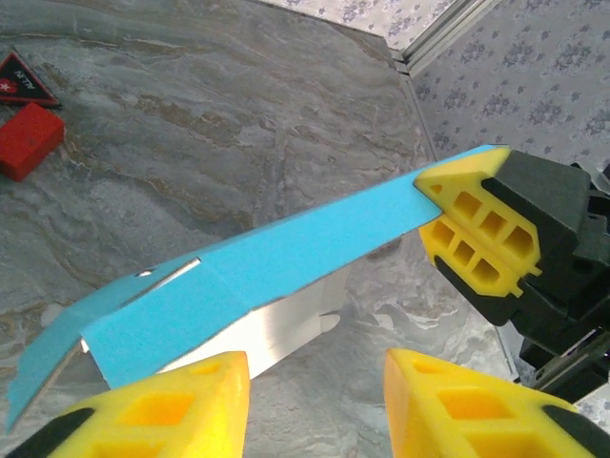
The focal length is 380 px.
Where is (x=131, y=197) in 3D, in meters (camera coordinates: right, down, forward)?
(-0.178, -0.032, 0.371)

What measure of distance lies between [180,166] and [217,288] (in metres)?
0.341

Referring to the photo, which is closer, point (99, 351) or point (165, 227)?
point (99, 351)

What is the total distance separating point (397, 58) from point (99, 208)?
65.8 centimetres

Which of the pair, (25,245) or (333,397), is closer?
(25,245)

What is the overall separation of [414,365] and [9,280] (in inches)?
13.53

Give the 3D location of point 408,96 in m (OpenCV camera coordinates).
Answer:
(0.187, -0.251, 0.705)

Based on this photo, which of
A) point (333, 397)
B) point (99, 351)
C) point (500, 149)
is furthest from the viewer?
point (333, 397)

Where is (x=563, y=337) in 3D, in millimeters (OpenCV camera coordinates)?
(92, 39, 133)

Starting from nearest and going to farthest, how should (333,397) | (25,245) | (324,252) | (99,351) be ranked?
(99,351), (324,252), (25,245), (333,397)

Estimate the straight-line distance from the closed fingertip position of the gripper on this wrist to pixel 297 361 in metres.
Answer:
0.334

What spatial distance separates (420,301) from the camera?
54.0 centimetres

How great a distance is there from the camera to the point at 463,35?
716 mm

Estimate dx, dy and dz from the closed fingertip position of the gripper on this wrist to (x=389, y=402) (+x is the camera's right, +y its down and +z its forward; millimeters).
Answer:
(18, 6, -4)

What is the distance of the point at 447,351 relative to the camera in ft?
1.753

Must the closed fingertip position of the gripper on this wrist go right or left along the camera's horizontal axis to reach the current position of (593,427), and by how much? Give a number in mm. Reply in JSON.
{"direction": "right", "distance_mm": 42}

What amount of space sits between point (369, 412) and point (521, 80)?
59.0 centimetres

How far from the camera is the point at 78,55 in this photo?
390mm

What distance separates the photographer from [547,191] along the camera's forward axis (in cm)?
13.7

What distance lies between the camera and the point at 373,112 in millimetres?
629

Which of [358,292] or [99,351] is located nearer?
[99,351]

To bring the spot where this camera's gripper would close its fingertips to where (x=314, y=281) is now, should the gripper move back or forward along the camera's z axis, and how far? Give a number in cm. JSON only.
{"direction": "forward", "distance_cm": 1.8}

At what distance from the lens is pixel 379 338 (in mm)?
478

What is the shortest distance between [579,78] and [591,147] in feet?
0.353

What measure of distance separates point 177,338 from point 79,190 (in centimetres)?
32.1

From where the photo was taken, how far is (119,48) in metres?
0.419

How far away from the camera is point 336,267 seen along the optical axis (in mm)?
117
